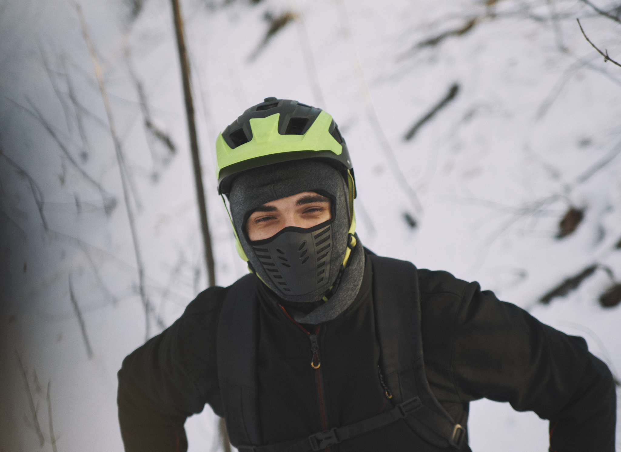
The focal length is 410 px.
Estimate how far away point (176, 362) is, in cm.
71.1
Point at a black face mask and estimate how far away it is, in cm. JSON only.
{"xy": [292, 237], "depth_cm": 61.4}
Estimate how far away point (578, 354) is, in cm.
60.4
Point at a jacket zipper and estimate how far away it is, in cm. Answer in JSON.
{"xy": [316, 368], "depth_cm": 63.5}
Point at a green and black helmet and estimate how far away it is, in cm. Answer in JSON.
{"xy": [282, 145], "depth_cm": 65.2}
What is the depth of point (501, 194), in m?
0.833
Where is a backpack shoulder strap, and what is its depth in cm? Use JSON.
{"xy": [239, 361], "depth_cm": 65.6}
